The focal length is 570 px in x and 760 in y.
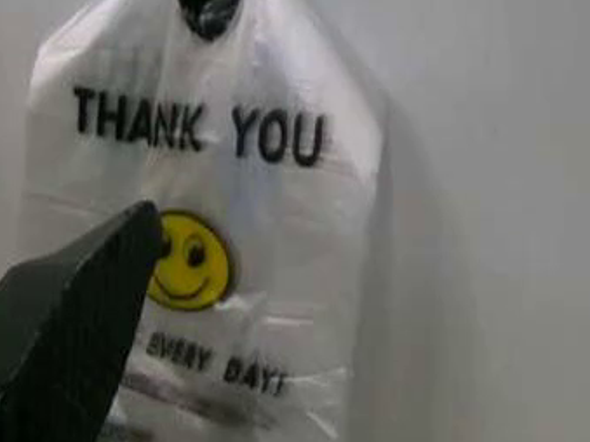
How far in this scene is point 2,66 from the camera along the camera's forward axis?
567mm

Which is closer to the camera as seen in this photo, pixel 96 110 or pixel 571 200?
pixel 571 200

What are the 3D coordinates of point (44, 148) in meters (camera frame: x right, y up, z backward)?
(-0.220, 0.048, -0.513)

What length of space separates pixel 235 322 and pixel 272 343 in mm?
34

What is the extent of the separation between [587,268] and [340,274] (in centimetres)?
18.6

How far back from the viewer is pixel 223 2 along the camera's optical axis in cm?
46.7

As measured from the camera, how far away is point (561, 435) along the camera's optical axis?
0.41 metres

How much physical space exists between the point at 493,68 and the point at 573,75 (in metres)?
0.06

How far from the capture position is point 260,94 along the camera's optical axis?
447 millimetres

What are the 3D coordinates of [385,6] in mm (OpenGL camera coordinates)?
(73, 130, -453)

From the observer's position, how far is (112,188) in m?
0.50

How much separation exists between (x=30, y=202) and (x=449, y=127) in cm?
36.8

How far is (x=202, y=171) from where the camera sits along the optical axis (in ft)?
1.53

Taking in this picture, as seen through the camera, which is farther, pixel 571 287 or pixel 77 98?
pixel 77 98

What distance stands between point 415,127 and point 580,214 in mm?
134

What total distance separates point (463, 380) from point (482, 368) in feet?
0.05

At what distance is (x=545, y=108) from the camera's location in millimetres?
416

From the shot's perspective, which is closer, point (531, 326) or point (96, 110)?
point (531, 326)

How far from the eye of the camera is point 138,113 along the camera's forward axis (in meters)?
0.50

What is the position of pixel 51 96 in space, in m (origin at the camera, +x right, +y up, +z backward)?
(-0.213, 0.082, -0.510)

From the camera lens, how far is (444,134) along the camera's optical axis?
439 millimetres
